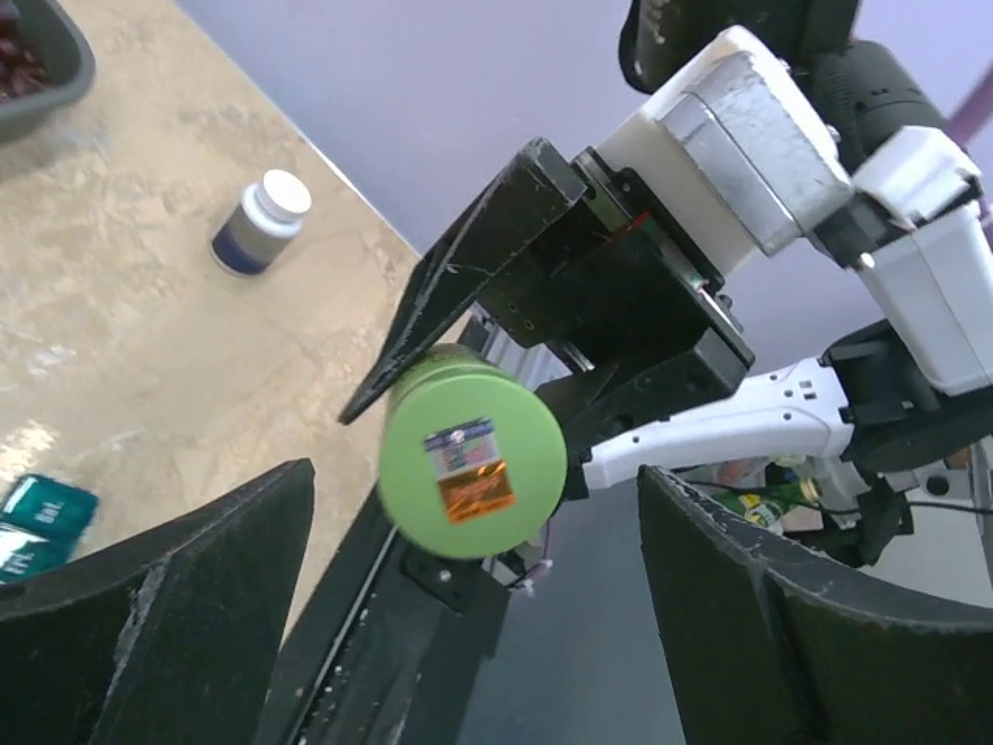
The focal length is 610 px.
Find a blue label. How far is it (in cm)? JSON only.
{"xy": [245, 249], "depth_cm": 47.9}
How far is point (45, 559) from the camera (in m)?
0.31
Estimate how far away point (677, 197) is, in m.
0.18
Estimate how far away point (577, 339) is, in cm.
24.1
